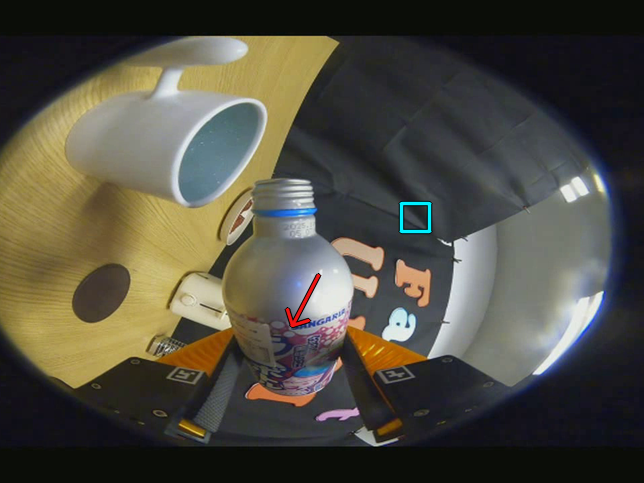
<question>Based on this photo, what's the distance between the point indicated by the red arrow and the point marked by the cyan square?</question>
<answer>118.6 cm</answer>
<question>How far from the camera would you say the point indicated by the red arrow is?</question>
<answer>8.7 cm</answer>
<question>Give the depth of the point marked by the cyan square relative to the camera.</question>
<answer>113.0 cm</answer>
